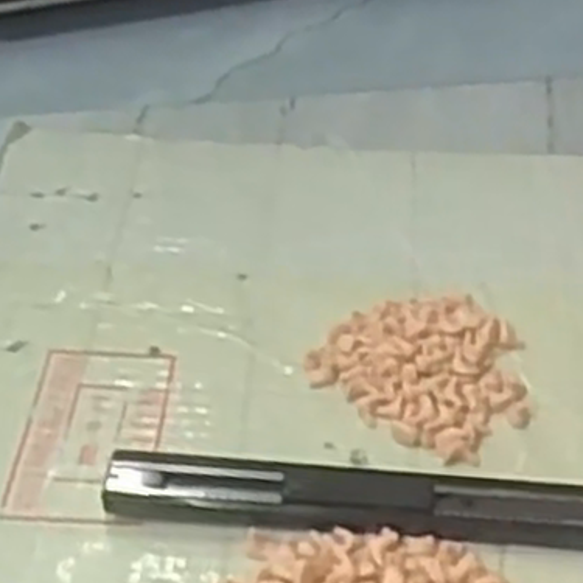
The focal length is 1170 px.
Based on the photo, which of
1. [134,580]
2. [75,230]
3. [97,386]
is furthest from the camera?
[75,230]

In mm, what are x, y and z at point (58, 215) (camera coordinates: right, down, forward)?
(-72, -24, 365)

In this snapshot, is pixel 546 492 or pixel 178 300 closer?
pixel 546 492

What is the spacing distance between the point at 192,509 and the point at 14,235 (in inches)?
4.67

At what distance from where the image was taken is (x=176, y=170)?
14.86 inches

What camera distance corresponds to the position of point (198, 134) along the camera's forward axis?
1.287 feet

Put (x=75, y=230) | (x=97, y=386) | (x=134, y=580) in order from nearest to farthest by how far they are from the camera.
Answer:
(x=134, y=580) < (x=97, y=386) < (x=75, y=230)

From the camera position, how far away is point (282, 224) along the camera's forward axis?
1.168 feet

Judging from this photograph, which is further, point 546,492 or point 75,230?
point 75,230

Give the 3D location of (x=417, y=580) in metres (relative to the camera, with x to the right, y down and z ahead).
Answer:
(0.029, 0.066, 0.269)

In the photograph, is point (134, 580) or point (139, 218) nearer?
point (134, 580)

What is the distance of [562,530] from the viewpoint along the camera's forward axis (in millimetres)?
277

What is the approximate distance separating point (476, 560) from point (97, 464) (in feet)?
0.317

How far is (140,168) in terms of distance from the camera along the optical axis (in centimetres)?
37.9

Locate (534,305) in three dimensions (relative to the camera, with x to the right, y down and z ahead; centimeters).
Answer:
(6.9, 0.4, 33.1)

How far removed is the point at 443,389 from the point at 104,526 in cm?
9.2

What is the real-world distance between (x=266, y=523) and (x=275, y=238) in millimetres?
99

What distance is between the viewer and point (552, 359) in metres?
0.320

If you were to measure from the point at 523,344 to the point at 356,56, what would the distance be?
14.7 centimetres

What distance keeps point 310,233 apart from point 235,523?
102 mm

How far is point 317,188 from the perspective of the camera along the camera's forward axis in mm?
365

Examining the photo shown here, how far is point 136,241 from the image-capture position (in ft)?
1.163

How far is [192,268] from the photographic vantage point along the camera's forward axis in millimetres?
347
